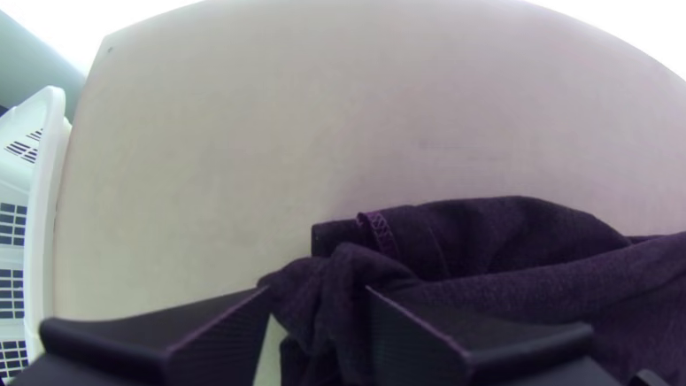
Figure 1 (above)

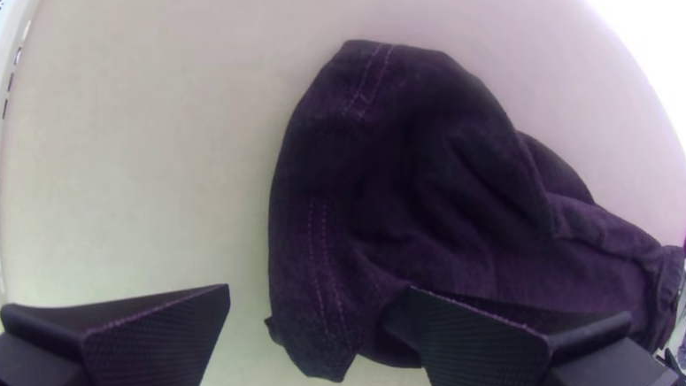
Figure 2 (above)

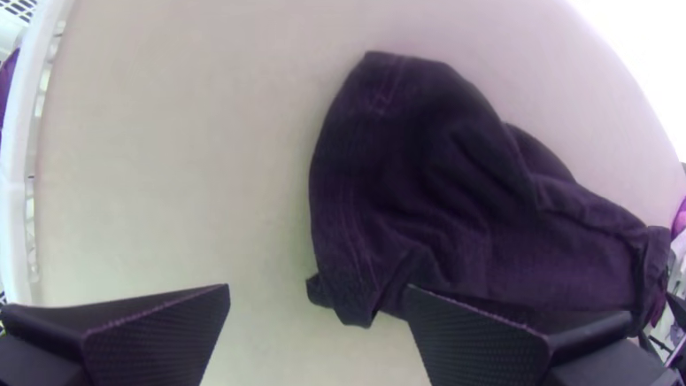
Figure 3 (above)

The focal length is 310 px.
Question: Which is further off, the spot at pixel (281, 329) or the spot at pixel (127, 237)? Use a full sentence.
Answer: Out of the spot at pixel (281, 329) and the spot at pixel (127, 237), the one further from the camera is the spot at pixel (281, 329).

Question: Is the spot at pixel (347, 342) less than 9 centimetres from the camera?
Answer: no

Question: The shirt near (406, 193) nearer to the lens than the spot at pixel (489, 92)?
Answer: yes

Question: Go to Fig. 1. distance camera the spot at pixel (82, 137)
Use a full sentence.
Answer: The depth of the spot at pixel (82, 137) is 18.4 centimetres.

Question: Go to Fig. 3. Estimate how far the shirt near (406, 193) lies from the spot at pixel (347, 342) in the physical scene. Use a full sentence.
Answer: From the spot at pixel (347, 342) to the shirt near (406, 193) it is 11.6 centimetres.

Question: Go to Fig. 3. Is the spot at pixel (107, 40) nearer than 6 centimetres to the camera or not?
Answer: no

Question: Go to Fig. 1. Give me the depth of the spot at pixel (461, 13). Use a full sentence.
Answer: The camera sees the spot at pixel (461, 13) at a depth of 18.0 centimetres.

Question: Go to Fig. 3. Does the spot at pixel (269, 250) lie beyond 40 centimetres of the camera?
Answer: no

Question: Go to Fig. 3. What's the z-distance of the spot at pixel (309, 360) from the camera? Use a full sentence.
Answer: Looking through the camera, the spot at pixel (309, 360) is about 19.7 centimetres away.

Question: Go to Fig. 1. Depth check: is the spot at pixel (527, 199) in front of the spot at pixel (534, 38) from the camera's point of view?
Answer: yes

